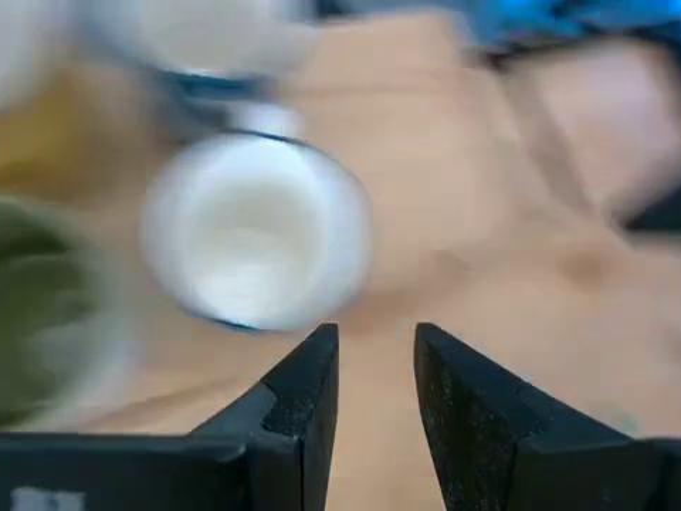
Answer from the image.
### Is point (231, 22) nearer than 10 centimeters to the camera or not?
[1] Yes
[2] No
[2] No

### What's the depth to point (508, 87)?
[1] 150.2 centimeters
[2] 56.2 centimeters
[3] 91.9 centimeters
[2] 56.2 centimeters

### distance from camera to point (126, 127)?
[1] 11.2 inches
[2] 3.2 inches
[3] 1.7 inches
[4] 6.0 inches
[1] 11.2 inches

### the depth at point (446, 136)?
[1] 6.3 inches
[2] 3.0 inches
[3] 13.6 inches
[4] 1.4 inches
[3] 13.6 inches

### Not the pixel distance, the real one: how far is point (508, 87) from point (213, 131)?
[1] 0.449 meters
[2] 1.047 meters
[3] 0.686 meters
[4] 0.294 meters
[1] 0.449 meters

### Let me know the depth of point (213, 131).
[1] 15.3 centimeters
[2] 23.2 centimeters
[2] 23.2 centimeters

